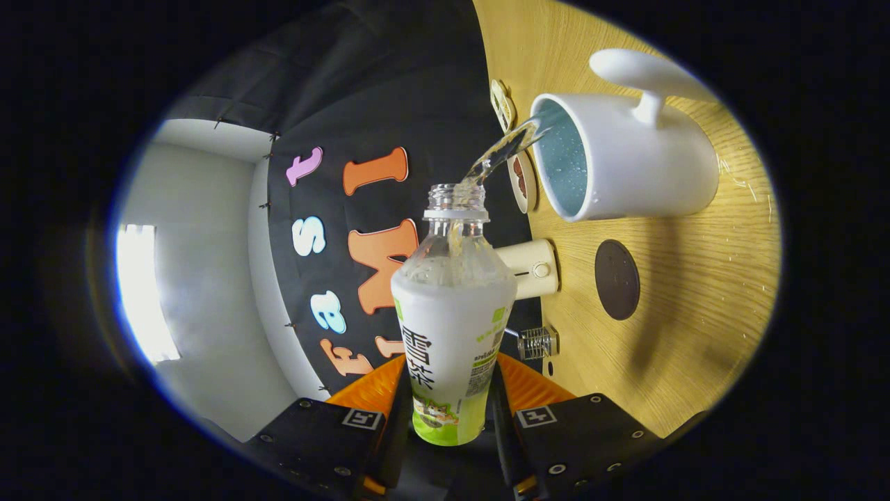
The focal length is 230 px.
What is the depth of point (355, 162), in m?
0.777
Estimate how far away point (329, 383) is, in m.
1.025
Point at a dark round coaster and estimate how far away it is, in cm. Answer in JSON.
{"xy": [616, 280], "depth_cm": 18.1}
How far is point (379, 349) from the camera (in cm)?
84.0
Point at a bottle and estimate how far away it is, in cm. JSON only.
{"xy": [450, 327], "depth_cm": 8.3}
